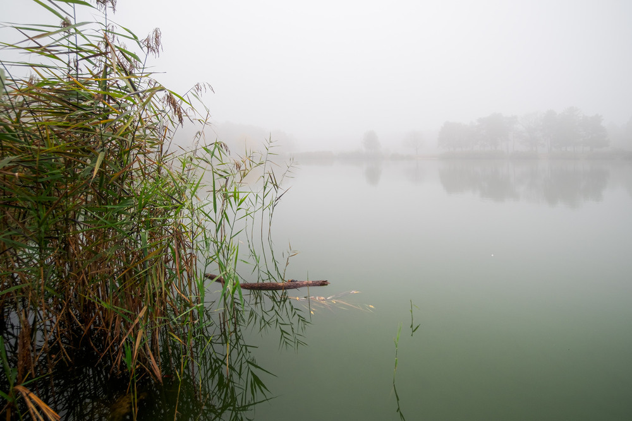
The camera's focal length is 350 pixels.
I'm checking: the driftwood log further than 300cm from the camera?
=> Yes.
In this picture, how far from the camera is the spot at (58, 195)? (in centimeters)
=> 296
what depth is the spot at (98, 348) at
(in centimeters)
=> 330
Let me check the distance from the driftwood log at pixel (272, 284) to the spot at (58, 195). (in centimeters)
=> 221
